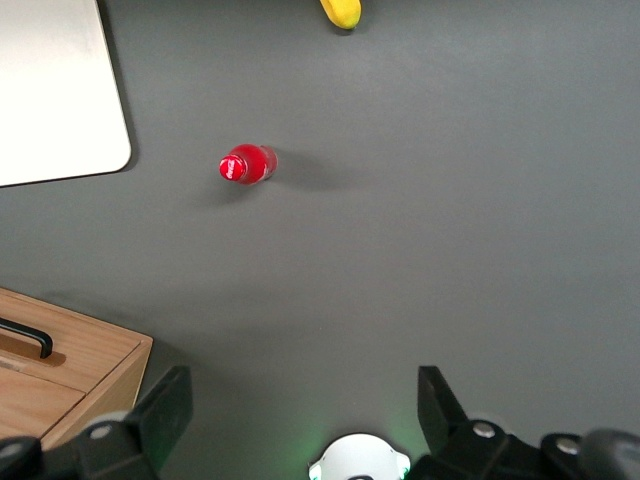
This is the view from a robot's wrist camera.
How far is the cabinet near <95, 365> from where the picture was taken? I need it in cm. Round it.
57 cm.

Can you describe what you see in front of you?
I see a plain grey surface with a small red bottle on it and part of something yellow at the top edge. A pale, round-cornered panel fills the upper left, and a wooden unit with a dark handle sits at the lower left. My black gripper fingers and a white rounded object are along the bottom.

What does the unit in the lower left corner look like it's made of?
It looks like it's made of light-coloured wood.

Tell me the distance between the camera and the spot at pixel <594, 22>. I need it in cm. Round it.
57 cm.

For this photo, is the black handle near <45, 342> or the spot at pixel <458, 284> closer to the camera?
The black handle near <45, 342>.

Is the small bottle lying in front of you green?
No, it's red.

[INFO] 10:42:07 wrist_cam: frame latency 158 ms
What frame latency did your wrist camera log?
The logged frame latency was 158 ms.

